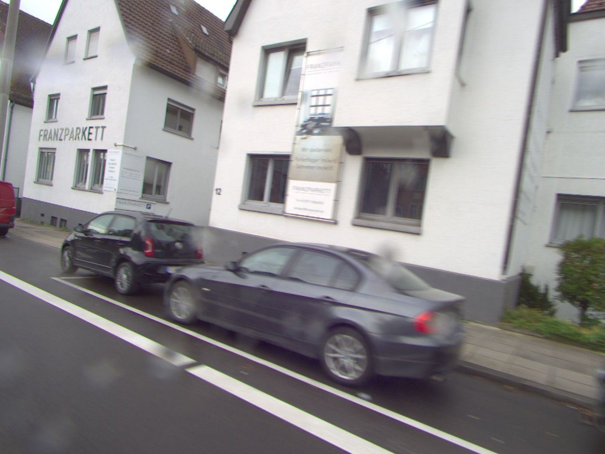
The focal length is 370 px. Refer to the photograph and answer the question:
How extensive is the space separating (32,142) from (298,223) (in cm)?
1934

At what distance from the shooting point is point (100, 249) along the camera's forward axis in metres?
7.49

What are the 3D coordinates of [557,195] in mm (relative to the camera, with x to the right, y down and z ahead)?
(7711, -930, 10972)

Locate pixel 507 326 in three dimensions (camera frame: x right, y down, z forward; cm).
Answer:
(405, 188, 713)

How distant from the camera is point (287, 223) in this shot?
10.6 metres

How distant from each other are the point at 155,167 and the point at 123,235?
15.7 meters

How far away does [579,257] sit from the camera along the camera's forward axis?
8.84m

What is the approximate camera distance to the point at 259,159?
1165 cm

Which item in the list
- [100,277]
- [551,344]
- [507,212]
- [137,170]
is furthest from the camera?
[137,170]

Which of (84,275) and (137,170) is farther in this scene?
(137,170)

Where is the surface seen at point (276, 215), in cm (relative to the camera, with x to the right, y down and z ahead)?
(-75, -32, 1089)

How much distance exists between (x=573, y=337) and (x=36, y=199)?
24256 millimetres

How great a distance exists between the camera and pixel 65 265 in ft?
27.4

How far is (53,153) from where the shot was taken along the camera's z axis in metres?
20.4

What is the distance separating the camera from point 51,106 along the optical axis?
2102 cm

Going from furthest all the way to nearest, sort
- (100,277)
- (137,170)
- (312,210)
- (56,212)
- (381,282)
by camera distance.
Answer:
(56,212), (137,170), (312,210), (100,277), (381,282)

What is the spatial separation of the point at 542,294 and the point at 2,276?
1237 cm

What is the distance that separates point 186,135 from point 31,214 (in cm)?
1035

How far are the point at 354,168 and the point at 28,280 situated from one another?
23.7 feet

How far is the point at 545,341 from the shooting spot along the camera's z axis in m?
6.60

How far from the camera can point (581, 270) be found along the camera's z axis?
26.9 ft

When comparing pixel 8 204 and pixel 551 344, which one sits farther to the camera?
pixel 8 204

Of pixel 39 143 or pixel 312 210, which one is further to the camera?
pixel 39 143
